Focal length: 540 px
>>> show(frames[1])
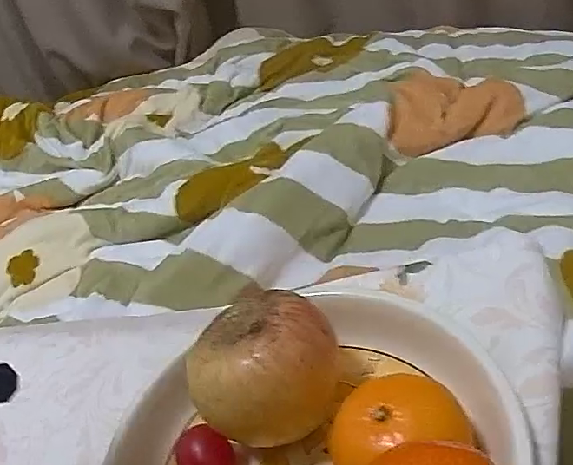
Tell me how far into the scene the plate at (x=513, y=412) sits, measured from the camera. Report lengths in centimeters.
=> ~19.0 centimetres
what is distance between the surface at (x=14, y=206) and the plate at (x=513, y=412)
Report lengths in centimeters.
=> ~103.4 centimetres
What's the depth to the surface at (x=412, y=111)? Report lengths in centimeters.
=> ~77.0 centimetres
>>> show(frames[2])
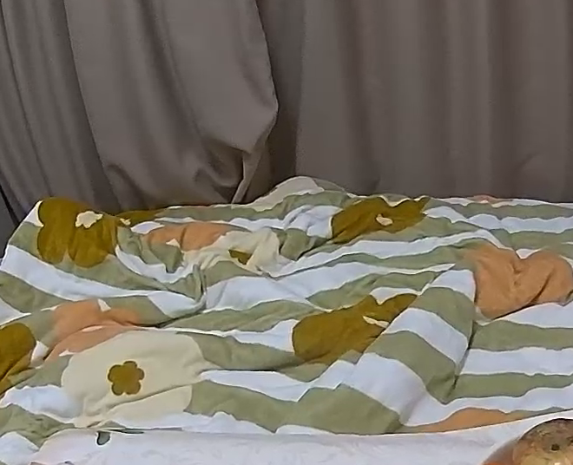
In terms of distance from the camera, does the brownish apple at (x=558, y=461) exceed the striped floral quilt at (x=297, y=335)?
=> no
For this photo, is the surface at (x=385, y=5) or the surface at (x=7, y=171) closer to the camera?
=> the surface at (x=385, y=5)
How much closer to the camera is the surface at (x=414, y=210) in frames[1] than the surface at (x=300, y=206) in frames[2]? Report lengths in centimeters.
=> 68.3 centimetres
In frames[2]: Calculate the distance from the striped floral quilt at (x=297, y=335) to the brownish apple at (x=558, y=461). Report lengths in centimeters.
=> ~59.2 centimetres
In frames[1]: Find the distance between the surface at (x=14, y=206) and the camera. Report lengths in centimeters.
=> ~98.5 centimetres
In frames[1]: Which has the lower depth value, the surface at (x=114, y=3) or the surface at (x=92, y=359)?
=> the surface at (x=92, y=359)
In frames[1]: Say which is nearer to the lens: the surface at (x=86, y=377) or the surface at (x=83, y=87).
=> the surface at (x=86, y=377)
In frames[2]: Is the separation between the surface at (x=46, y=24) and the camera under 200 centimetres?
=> yes
